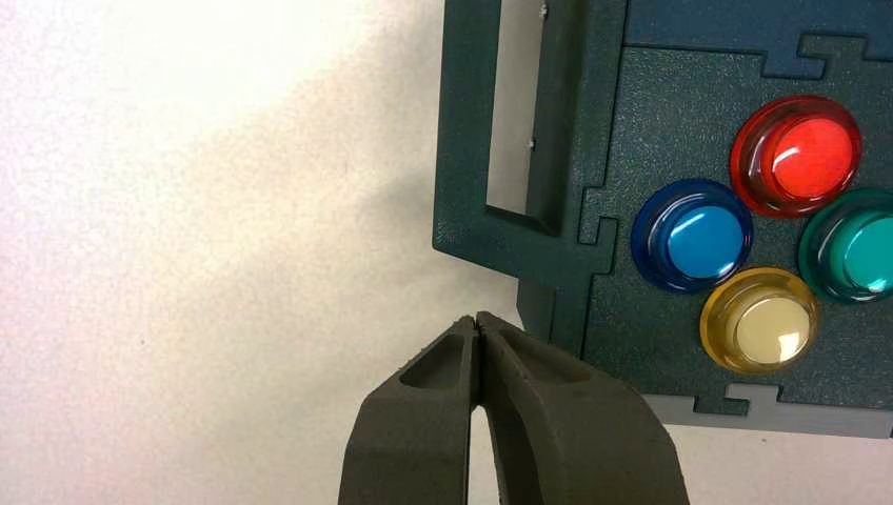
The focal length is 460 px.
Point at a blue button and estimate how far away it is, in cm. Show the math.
Position in the image: (705, 242)
Opposite edges: (668, 242), (742, 242)
Span in pixels = 742 - 668 = 74 px
Real span ≈ 2.0 cm
Distance from the camera = focal length · real span / span in pixels = 460 · 2.0 / 74 = 12.4 cm
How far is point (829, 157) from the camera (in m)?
0.119
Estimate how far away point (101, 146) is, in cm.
21.5
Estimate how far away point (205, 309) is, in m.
0.231
